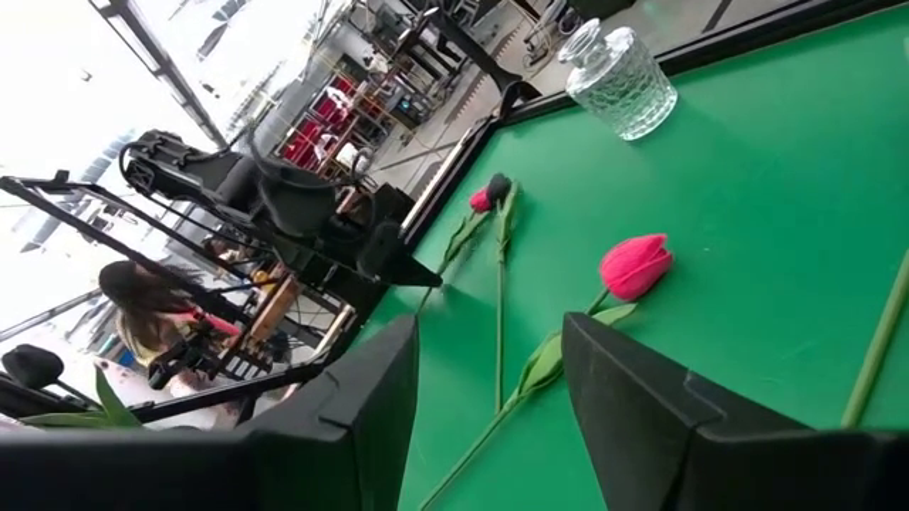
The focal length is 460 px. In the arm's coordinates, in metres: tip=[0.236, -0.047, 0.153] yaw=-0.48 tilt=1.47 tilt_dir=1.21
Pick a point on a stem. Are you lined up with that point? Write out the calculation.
Stem: at (604, 293)
Spot straight below the gripper: below the picture
Offset right in the picture ≈ -0.029 m
Offset up in the picture ≈ 0.197 m
Picture right, in the arm's axes = (cos(yaw), sin(yaw)) = (cos(-0.48), sin(-0.48)) = (0.887, -0.462)
Picture up, in the arm's axes = (-sin(yaw), cos(yaw)) = (0.462, 0.887)
Move = offset right × picture right + offset up × picture up = -0.029 × (0.887, -0.462) + 0.197 × (0.462, 0.887) = (0.065, 0.188) m
Target = tip + move = (0.236, -0.047) + (0.065, 0.188) = (0.301, 0.141) m
Distance to move = √(0.065² + 0.188²) = 0.199 m
Lined up (within 0.02 m)? 0.199 ≥ 0.02, so no
